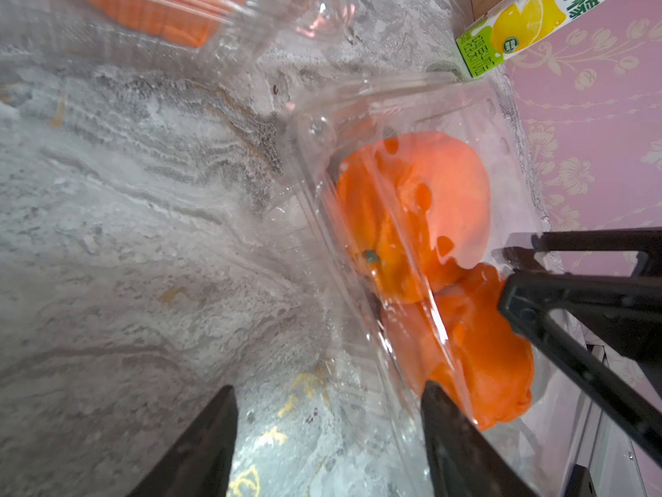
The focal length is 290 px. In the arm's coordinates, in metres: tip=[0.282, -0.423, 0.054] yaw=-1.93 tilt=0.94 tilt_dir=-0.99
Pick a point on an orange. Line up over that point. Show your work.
Orange: pixel (472, 350)
Where the gripper would land: (269, 374)
Gap right in the picture ≈ 0.061 m
Gap up in the picture ≈ 0.010 m
Picture right, in the arm's axes = (cos(yaw), sin(yaw)) = (cos(-1.93), sin(-1.93)) = (-0.352, -0.936)
Picture up, in the arm's axes = (-sin(yaw), cos(yaw)) = (0.936, -0.352)
Move = gap right × picture right + gap up × picture up = 0.061 × (-0.352, -0.936) + 0.010 × (0.936, -0.352) = (-0.012, -0.061) m
Goal = tip + move = (0.282, -0.423) + (-0.012, -0.061) = (0.270, -0.484) m
Distance to move = √((-0.012)² + (-0.061)²) = 0.062 m
Lined up already (within 0.02 m)? 0.062 ≥ 0.02, so no
